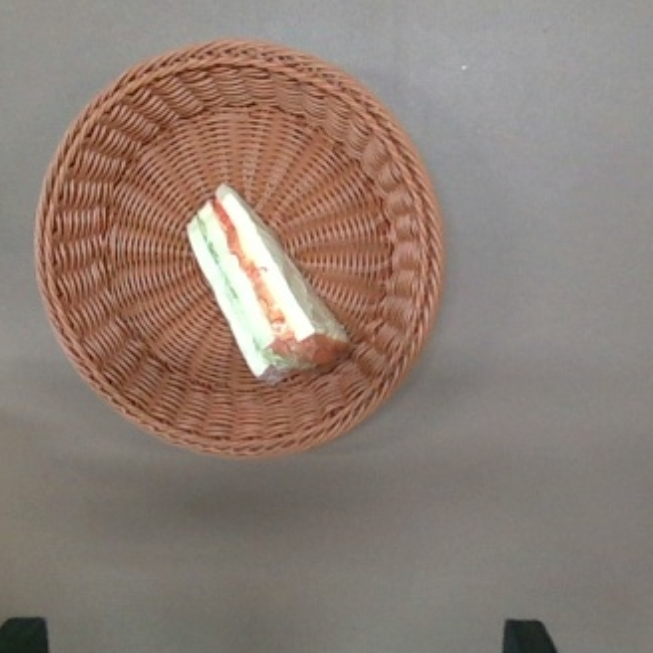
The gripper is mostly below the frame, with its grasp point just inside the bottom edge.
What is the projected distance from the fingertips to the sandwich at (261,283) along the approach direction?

362 mm

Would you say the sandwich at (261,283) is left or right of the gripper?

left

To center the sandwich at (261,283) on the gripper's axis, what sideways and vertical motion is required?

37 mm to the left, then 60 mm up

